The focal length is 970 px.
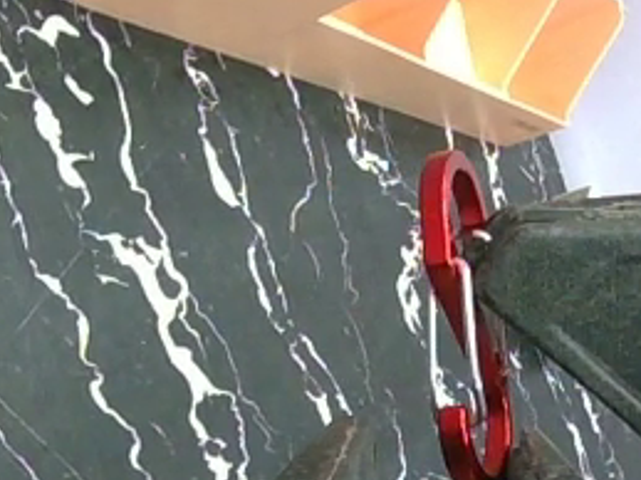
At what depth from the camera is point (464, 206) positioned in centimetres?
14.7

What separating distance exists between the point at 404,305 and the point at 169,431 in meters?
0.163

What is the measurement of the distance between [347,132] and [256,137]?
6.9 cm

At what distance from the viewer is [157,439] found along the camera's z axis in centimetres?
31.4

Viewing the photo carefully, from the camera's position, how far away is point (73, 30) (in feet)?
1.107

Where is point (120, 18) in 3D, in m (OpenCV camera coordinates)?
(-0.068, -0.076, 0.355)

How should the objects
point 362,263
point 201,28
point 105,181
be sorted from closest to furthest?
1. point 105,181
2. point 201,28
3. point 362,263

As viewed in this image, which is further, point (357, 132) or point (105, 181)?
point (357, 132)

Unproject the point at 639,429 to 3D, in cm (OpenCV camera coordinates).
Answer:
(4.7, 2.8, 13.6)

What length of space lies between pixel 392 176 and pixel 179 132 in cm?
14.1

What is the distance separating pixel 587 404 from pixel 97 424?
38.2 cm

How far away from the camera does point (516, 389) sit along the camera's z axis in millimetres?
524

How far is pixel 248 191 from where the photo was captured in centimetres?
38.6

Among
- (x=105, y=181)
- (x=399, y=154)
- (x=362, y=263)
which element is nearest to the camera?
(x=105, y=181)

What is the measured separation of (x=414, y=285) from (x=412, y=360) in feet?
0.125

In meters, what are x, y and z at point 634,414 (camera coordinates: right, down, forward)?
(0.046, 0.025, 0.136)

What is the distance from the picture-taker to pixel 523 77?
0.570 meters

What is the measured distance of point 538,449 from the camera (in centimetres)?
12.7

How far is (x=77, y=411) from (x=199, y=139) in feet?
0.395

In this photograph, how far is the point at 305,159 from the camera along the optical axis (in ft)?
1.384

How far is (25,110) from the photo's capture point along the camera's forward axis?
12.31 inches

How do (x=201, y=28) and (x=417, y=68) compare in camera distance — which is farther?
(x=417, y=68)

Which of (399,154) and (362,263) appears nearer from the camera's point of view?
(362,263)
